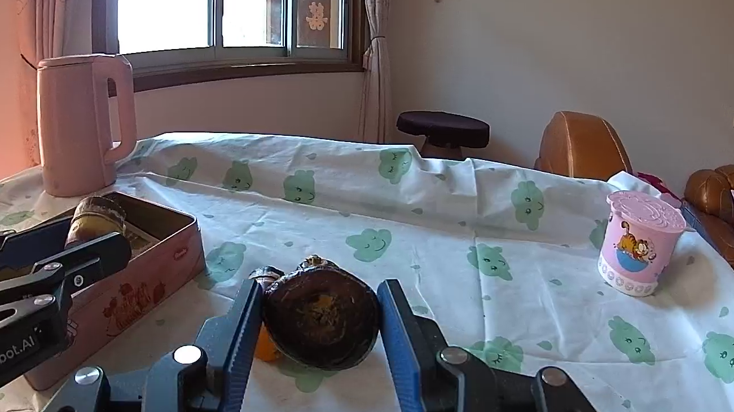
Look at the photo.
Query: Say how far the tin box at (155, 262) is from the dark brown round fruit at (322, 327).
Result: Looks like 7.4 inches.
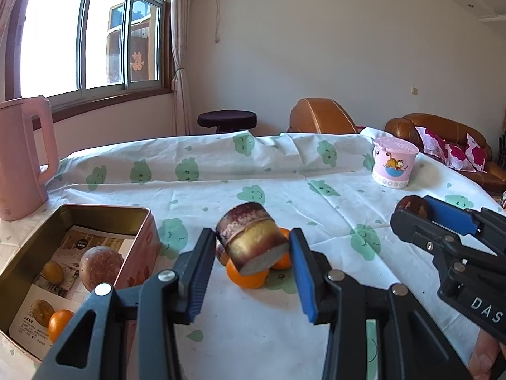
Query: Say how far the short brown cut chunk at (252, 239) is from the round brownish fruit at (101, 267).
Result: Looks like 5.6 inches.
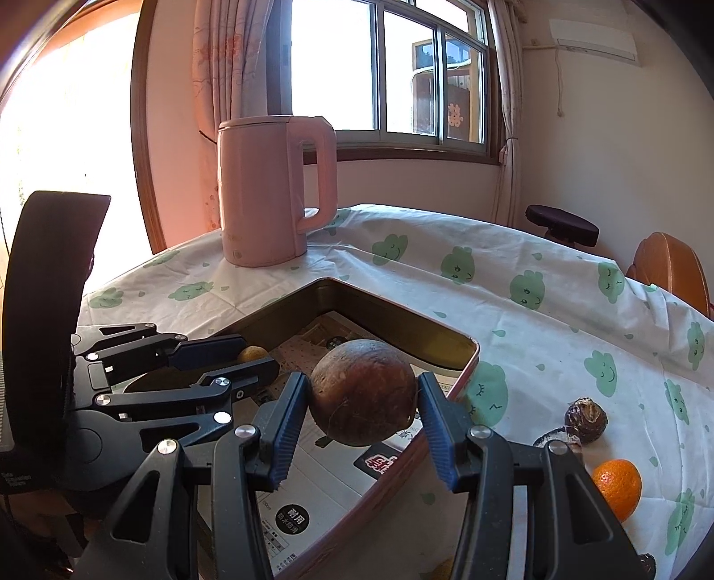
Query: Say how far the large round brown fruit at (364, 392) is from the cloud-print counter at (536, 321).
Result: Looks like 9.5 inches.
